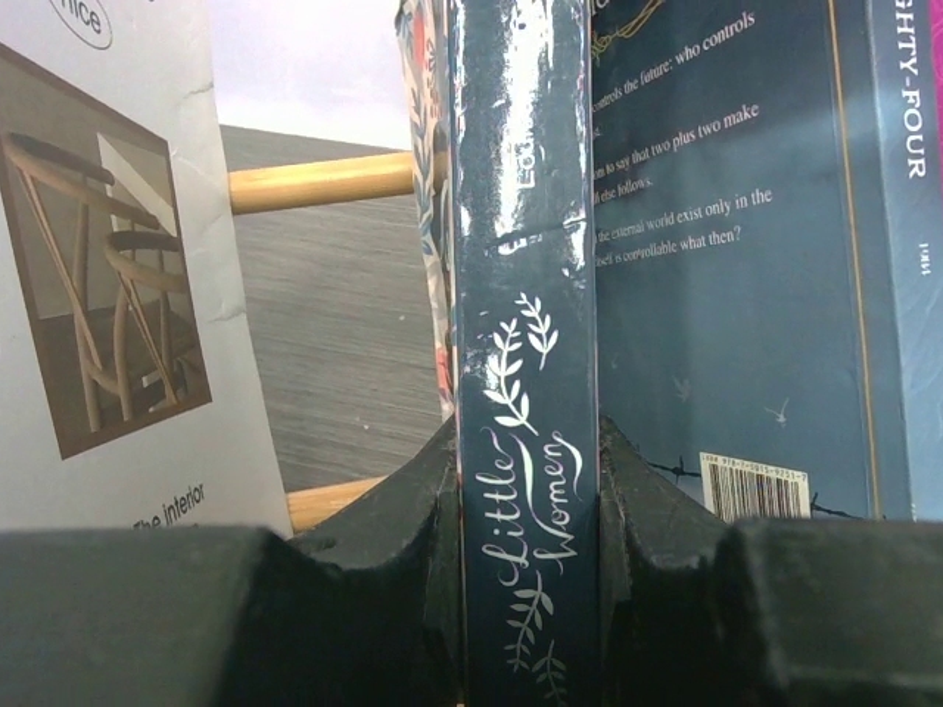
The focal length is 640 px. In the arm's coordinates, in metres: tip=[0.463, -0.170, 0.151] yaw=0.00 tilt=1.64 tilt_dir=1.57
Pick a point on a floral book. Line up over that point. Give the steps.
Floral book: at (497, 52)
Spot straight below the gripper: (531, 433)
Gap right in the image: about -0.008 m
Gap up in the image: about 0.006 m
Image right, in the arm's axes = (cos(yaw), sin(yaw)) = (cos(0.00), sin(0.00)) = (1.000, 0.000)
Image up, in the arm's axes = (-sin(yaw), cos(yaw)) = (0.000, 1.000)
Move = gap right * image right + gap up * image up = -0.008 * (1.000, 0.000) + 0.006 * (0.000, 1.000) = (-0.008, 0.006) m
Goal = tip + move = (0.463, -0.170) + (-0.008, 0.006) = (0.455, -0.164) m
Length of the move = sqrt((-0.008)^2 + 0.006^2) = 0.010 m
Lined up before moving (within 0.02 m)? 0.010 < 0.02, so yes
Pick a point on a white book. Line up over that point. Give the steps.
White book: at (93, 423)
Spot straight below the gripper: (531, 433)
Gap right in the image: about -0.087 m
Gap up in the image: about -0.013 m
Image right, in the arm's axes = (cos(yaw), sin(yaw)) = (cos(0.00), sin(0.00)) = (1.000, 0.000)
Image up, in the arm's axes = (-sin(yaw), cos(yaw)) = (0.000, 1.000)
Move = gap right * image right + gap up * image up = -0.087 * (1.000, 0.000) + (-0.013) * (0.000, 1.000) = (-0.087, -0.013) m
Goal = tip + move = (0.463, -0.170) + (-0.087, -0.013) = (0.376, -0.183) m
Length of the move = sqrt((-0.087)^2 + (-0.013)^2) = 0.088 m
Lined up before moving (within 0.02 m)? 0.088 >= 0.02, so no
